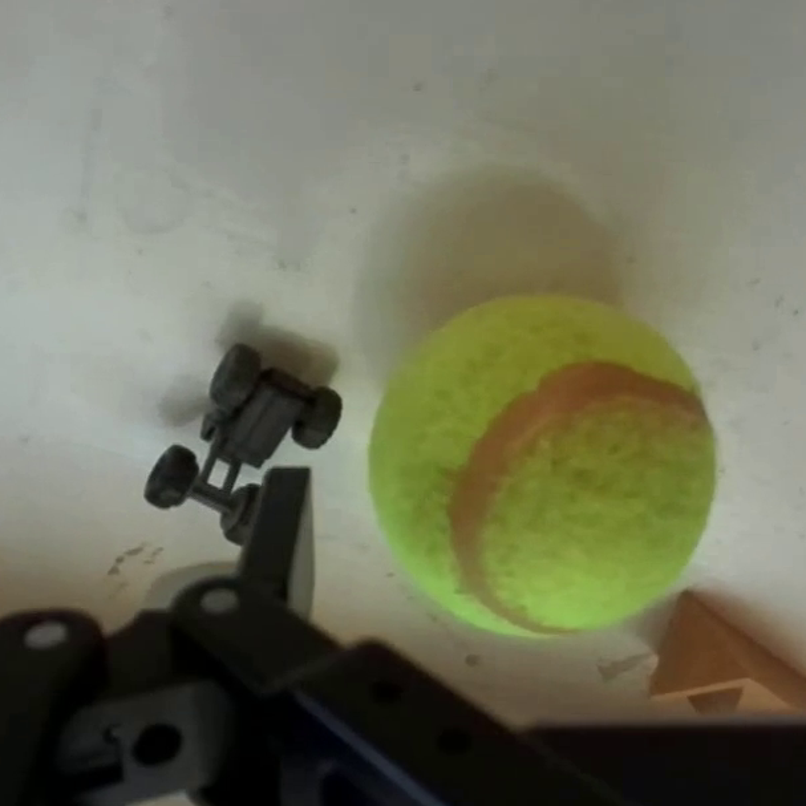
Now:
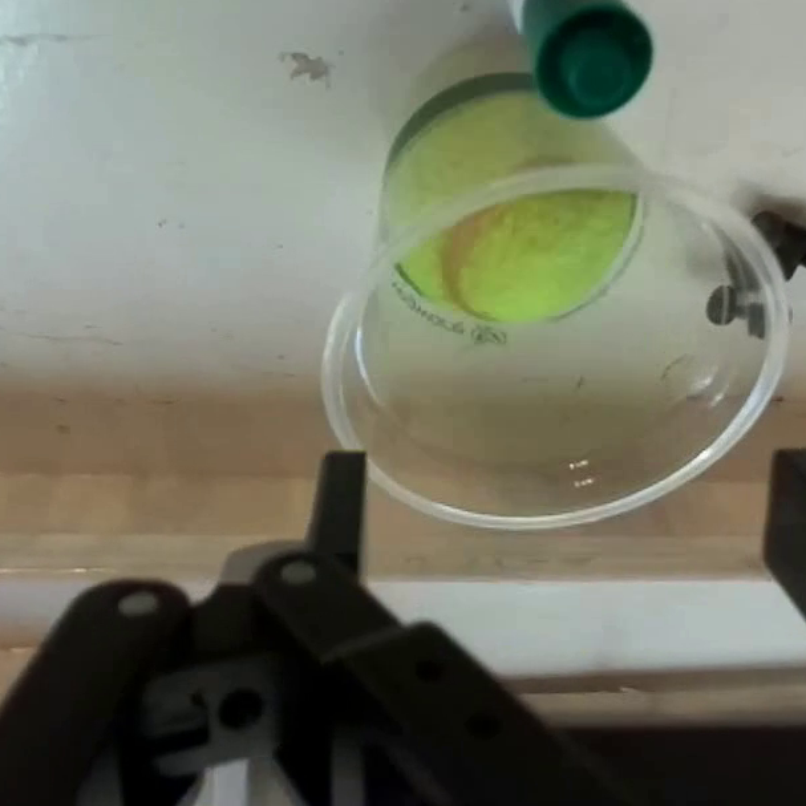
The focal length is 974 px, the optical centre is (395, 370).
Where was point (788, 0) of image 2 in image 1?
[272, 19]
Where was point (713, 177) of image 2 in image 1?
[173, 280]
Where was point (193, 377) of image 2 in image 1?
out of view
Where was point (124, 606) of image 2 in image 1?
on the gripper
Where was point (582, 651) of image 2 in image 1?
out of view
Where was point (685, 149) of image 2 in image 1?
[125, 225]
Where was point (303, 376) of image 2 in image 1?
out of view
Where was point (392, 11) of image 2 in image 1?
out of view
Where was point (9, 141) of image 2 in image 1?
out of view
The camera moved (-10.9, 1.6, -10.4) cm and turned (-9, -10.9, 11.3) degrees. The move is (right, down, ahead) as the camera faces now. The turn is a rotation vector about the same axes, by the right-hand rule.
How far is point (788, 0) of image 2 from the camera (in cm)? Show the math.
Same point in image 1: (272, 19)
Lens distortion: small
With the camera's turn undone = (272, 19) rotated by (9, 10.9, -11.3) degrees = (369, -144)
Parallax in x = 369 − 788 = -419 px
Pixels from centre = 369 − 395 = -26 px
Depth = (focal length × move right − pixels from centre × move ahead) ÷ parallax = (974 × (-10.9) − (-26) × (-10.4)) ÷ (-419) = (-10616.6 − 270.4) ÷ (-419) = -10887 ÷ (-419) = 26.0 cm
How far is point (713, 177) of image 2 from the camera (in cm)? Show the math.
Same point in image 1: (173, 280)
Lens distortion: small
With the camera's turn undone = (173, 280) rotated by (9, 10.9, -11.3) degrees = (330, 155)
Parallax in x = 330 − 713 = -383 px
Pixels from centre = 330 − 395 = -65 px
Depth = (focal length × move right − pixels from centre × move ahead) ÷ parallax = (974 × (-10.9) − (-65) × (-10.4)) ÷ (-383) = (-10616.6 − 676) ÷ (-383) = -11292.6 ÷ (-383) = 29.5 cm
